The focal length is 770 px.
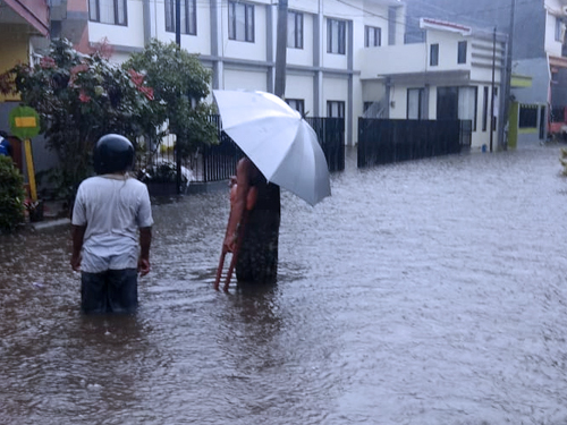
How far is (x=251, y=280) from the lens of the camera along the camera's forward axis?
7.58m

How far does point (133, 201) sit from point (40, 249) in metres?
3.61

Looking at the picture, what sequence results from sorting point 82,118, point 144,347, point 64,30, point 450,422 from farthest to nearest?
1. point 64,30
2. point 82,118
3. point 144,347
4. point 450,422

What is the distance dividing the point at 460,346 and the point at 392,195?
990cm

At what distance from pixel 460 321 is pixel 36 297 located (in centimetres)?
373

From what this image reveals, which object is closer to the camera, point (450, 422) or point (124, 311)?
point (450, 422)

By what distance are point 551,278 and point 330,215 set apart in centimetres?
503

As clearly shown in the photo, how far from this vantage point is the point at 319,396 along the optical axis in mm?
4640

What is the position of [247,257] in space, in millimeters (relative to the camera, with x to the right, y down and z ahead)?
(-347, 441, 7516)

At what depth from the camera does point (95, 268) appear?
595 cm

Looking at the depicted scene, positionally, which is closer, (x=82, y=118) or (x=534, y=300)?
(x=534, y=300)

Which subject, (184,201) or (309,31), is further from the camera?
(309,31)

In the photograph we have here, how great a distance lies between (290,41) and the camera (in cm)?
3344

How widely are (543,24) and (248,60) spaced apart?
61.8 feet

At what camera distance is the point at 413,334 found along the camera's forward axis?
5.85 metres

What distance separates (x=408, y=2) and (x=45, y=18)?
3850cm

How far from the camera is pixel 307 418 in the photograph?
170 inches

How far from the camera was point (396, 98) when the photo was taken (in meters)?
37.2

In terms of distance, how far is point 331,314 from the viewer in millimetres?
6449

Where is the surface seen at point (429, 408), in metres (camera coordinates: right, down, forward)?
(0.84, 1.14, 4.45)

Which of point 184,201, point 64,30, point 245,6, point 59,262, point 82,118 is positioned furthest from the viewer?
point 245,6

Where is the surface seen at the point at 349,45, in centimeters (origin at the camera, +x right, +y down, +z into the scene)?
(313, -786, 3627)

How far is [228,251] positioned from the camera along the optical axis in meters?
7.27
